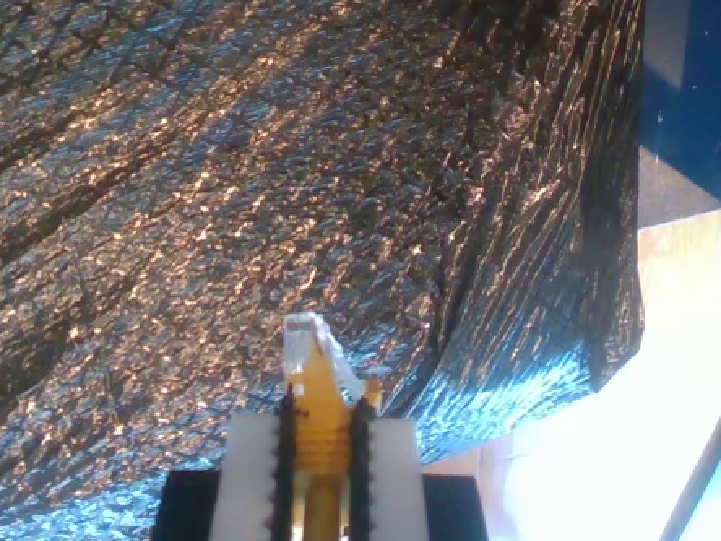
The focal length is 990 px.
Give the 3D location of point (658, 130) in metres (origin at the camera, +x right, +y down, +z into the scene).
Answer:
(0.126, -0.059, 0.421)

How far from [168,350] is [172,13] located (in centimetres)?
10.3

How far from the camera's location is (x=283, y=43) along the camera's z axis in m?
0.28

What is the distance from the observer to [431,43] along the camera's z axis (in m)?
0.30

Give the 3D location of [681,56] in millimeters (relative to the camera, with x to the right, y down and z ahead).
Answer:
(131, -88, 406)

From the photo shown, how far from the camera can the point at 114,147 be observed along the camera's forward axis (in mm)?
278

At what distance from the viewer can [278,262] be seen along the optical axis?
312 mm

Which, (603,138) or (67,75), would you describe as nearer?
(67,75)

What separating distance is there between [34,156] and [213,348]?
8.3cm

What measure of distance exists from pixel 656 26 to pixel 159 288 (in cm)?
22.7

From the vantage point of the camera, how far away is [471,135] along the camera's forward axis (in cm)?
32.5

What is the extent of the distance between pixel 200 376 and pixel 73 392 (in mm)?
39

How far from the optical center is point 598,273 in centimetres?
37.1

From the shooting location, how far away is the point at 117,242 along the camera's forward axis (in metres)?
0.29

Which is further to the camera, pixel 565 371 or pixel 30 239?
pixel 565 371

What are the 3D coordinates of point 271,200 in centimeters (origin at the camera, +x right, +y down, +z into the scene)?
(-2.7, -2.2, 30.4)

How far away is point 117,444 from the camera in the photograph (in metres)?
0.31

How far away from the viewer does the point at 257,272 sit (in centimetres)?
31.0

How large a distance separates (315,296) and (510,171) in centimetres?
7.9

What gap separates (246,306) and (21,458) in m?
0.08

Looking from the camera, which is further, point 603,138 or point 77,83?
point 603,138
